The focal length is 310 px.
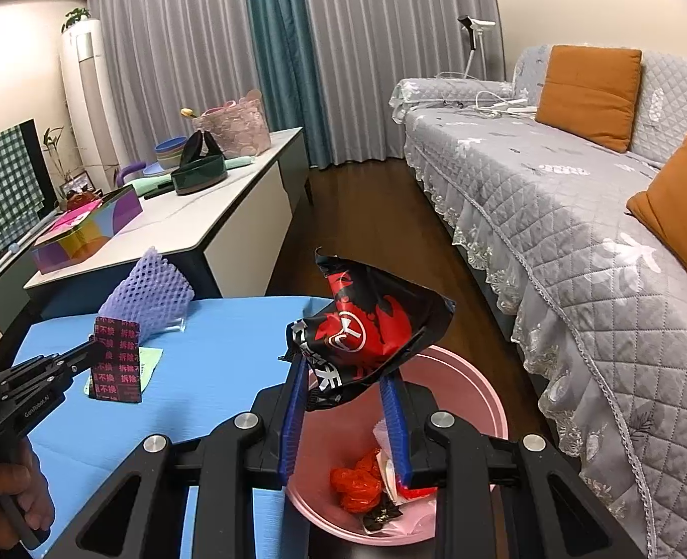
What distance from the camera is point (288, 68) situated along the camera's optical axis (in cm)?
170.3

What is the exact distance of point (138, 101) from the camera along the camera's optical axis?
67.69 inches

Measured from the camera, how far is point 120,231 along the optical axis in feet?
1.795

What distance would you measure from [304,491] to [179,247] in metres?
0.368

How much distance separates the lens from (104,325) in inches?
8.35

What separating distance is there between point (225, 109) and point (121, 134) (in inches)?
64.86

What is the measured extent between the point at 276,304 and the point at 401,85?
1515 mm

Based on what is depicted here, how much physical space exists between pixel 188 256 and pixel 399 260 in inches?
29.94

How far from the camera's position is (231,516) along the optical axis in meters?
0.044

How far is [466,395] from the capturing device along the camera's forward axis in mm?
336

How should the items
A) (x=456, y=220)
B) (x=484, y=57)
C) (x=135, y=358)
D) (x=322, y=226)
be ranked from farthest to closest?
1. (x=484, y=57)
2. (x=322, y=226)
3. (x=456, y=220)
4. (x=135, y=358)

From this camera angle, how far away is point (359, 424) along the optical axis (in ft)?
1.415

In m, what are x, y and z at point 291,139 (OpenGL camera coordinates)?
(-0.197, 0.530, -1.076)

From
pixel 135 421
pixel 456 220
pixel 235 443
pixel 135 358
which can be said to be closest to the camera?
pixel 235 443

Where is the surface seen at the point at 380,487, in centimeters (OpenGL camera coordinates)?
(5.6, -31.2, -38.5)

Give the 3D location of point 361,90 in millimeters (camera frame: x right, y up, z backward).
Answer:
(123, 1288, -1821)

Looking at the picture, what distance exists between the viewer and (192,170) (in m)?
0.626

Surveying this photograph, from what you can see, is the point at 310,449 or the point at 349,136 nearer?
the point at 310,449

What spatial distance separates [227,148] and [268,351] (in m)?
0.734

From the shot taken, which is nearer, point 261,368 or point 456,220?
point 261,368

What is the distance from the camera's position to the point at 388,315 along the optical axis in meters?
0.106

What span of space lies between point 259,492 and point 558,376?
1.409 feet
